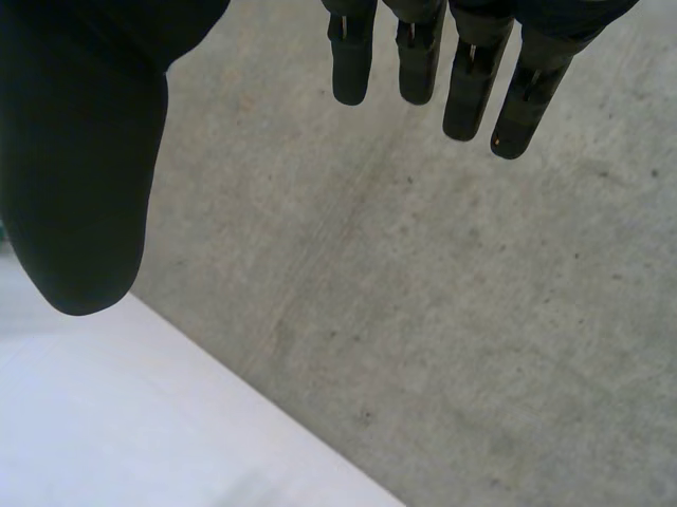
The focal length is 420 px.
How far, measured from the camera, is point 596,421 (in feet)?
1.856

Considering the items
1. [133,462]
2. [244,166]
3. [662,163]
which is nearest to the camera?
[133,462]

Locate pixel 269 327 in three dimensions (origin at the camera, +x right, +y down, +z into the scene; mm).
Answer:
(-110, 131, 702)

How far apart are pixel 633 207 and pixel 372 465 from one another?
533 millimetres

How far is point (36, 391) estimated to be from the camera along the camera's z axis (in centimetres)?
42.0

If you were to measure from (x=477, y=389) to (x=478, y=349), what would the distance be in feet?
0.192

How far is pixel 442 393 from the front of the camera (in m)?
0.622

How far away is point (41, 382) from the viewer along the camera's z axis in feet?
1.419

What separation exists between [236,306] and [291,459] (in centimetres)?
27.0

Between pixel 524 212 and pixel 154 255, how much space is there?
0.637 meters

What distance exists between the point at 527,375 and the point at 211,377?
47.2 centimetres

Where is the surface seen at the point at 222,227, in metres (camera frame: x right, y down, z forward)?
(-0.199, -0.040, 0.740)

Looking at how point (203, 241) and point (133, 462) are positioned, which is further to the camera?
point (203, 241)

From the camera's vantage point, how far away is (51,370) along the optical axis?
45.9 centimetres

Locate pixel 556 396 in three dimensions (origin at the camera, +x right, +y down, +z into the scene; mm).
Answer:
(312, 206, 581)

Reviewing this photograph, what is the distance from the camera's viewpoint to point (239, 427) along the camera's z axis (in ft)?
1.850

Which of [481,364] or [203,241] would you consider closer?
[481,364]

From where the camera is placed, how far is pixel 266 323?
0.704 m

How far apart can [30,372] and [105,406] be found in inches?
3.31

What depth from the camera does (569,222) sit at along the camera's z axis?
0.595 metres

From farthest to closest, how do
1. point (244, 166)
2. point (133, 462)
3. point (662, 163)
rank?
point (244, 166) > point (662, 163) > point (133, 462)

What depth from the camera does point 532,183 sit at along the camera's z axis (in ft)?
2.007
